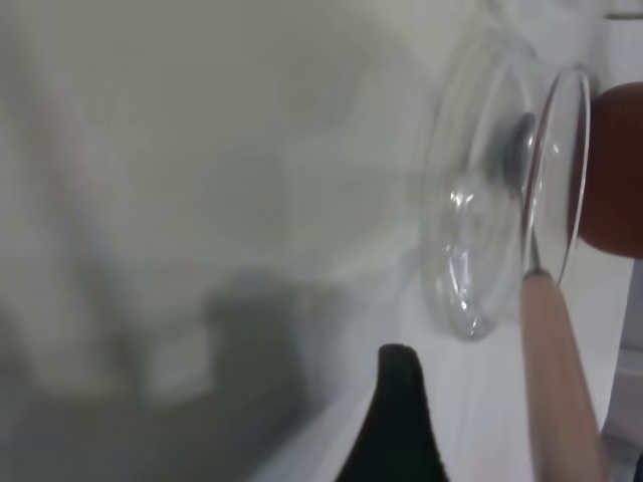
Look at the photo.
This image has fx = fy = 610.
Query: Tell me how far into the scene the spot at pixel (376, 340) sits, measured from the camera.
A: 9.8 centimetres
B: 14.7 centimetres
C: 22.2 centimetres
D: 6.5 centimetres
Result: B
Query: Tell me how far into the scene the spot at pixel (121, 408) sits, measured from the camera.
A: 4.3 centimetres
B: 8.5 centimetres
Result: B
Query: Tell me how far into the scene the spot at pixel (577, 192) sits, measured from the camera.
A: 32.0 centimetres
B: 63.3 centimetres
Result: A
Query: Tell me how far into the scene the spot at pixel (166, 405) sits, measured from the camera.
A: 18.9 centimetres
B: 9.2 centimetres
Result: B
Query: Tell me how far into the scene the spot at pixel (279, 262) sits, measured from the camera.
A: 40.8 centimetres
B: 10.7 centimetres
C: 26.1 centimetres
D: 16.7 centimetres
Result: B
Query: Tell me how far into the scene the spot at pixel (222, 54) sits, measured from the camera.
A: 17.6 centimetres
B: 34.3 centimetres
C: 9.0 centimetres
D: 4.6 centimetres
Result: C
